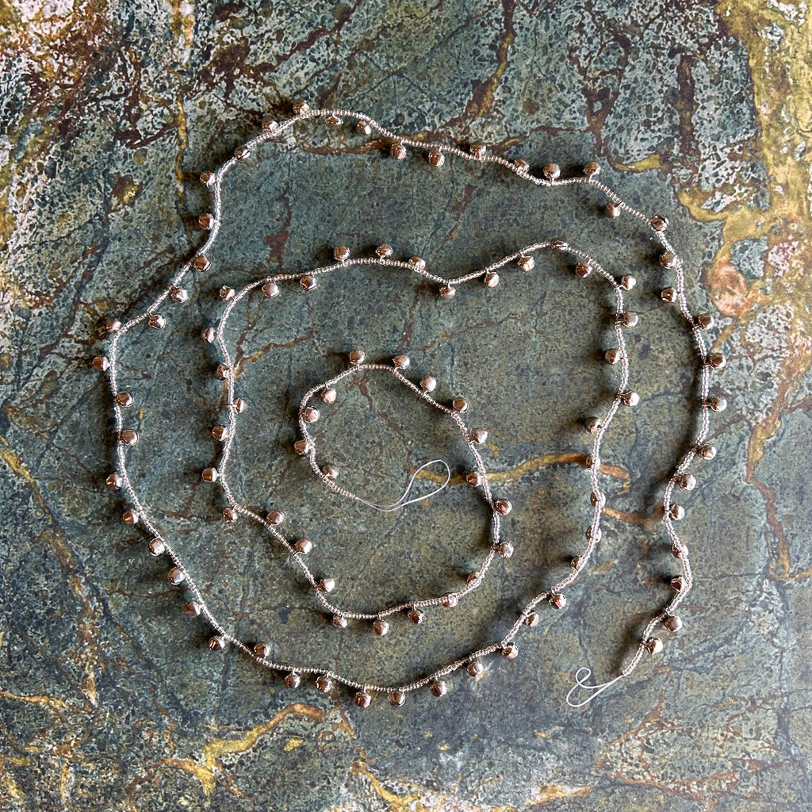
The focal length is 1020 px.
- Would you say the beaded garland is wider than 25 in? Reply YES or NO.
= NO
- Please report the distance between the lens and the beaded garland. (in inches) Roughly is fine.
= 17
